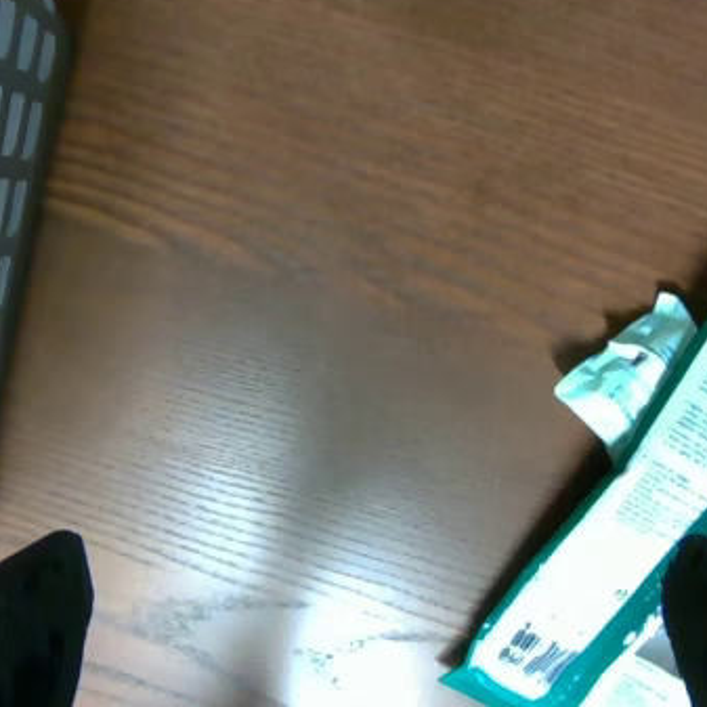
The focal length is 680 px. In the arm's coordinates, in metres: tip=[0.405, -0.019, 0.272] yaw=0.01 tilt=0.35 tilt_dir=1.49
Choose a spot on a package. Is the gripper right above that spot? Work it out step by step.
Package: pixel (607, 389)
Going straight down, the gripper lands at: (348, 334)
Gap right in the image ~ 0.136 m
Gap up in the image ~ -0.024 m
Image right, in the arm's axes = (cos(yaw), sin(yaw)) = (cos(0.01), sin(0.01)) = (1.000, 0.010)
Image up, in the arm's axes = (-sin(yaw), cos(yaw)) = (-0.010, 1.000)
Move = gap right * image right + gap up * image up = 0.136 * (1.000, 0.010) + (-0.024) * (-0.010, 1.000) = (0.136, -0.023) m
Target = tip + move = (0.405, -0.019) + (0.136, -0.023) = (0.541, -0.042) m
Distance to move = sqrt(0.136**2 + (-0.023)**2) = 0.138 m
Lined up (within 0.02 m)? 0.138 >= 0.02, so no
